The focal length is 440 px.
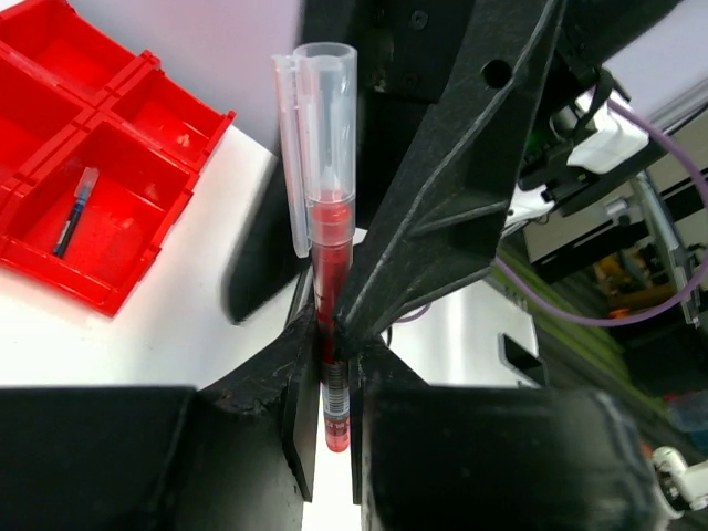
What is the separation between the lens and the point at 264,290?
12.6cm

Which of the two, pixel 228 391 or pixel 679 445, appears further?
pixel 679 445

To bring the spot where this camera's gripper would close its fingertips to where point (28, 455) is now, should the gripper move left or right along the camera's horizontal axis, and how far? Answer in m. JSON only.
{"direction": "left", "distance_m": 0.017}

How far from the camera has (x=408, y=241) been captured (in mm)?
107

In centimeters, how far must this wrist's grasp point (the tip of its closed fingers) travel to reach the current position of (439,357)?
63.5

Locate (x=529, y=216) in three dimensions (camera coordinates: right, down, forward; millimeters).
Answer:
(197, -60, 488)

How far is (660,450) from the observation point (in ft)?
2.783

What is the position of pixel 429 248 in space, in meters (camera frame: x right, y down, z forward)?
(0.022, -0.006, 0.127)

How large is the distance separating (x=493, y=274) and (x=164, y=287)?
0.777 metres

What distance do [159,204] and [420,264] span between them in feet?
1.594

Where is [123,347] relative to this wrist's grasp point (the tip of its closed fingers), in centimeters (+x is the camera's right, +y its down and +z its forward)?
(-22.5, 6.2, 28.2)

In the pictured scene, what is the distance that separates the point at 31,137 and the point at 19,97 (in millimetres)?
44

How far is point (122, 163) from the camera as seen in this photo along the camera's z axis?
0.491 meters

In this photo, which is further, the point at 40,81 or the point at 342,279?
the point at 40,81

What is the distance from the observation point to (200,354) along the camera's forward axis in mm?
480

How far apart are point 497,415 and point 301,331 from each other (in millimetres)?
88

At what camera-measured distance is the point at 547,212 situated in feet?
1.590

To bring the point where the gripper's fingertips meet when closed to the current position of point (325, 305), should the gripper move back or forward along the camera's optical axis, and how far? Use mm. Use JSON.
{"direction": "back", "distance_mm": 31}

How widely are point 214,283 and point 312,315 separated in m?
0.434

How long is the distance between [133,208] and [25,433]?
542mm

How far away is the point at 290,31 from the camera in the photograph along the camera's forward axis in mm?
637

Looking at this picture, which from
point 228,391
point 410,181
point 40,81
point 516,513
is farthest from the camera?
point 40,81

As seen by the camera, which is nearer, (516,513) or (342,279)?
(516,513)

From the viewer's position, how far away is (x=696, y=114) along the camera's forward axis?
0.619 metres

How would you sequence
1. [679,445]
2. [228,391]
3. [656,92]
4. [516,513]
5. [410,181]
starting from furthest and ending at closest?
[679,445], [656,92], [410,181], [228,391], [516,513]

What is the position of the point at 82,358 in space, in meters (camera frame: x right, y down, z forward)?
(-0.255, 0.084, 0.404)

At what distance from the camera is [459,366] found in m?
0.772
